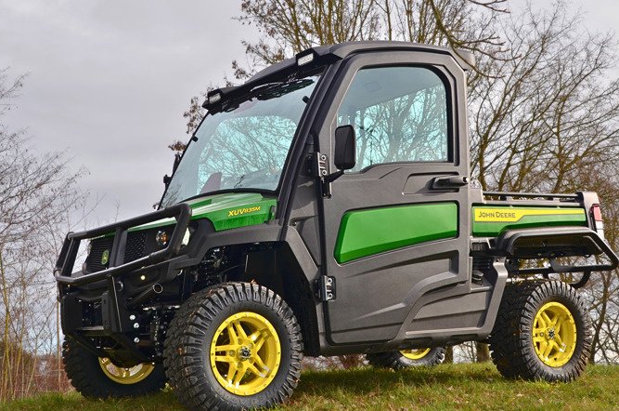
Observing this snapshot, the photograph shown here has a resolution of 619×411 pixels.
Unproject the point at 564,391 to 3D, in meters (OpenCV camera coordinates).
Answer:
(2.26, 1.64, 6.94)

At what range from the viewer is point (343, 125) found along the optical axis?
6343 mm

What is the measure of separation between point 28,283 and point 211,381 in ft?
26.3

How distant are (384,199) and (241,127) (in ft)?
4.85

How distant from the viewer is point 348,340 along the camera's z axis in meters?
6.13

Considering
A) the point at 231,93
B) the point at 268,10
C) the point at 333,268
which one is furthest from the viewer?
the point at 268,10

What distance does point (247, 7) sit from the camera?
16.6 metres

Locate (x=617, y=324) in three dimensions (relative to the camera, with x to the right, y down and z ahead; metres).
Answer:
(8.84, 3.42, 22.50)

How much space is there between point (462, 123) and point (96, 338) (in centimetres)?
364

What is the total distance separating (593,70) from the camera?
16641 millimetres

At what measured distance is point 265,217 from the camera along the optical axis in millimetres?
5820

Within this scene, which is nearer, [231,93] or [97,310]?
[97,310]

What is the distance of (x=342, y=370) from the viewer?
9.08 meters

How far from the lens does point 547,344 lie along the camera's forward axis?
7777 mm

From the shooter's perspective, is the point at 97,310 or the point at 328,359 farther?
the point at 328,359

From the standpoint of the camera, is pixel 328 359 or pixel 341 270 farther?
pixel 328 359

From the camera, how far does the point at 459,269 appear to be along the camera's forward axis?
682 cm

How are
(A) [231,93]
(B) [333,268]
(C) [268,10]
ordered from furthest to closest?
(C) [268,10] → (A) [231,93] → (B) [333,268]

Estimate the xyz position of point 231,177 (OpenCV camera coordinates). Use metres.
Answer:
(-0.65, -0.23, 6.55)

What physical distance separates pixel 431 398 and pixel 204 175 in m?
2.71

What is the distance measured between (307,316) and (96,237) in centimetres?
189

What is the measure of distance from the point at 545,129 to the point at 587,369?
8.16 meters

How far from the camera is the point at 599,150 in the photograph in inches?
657
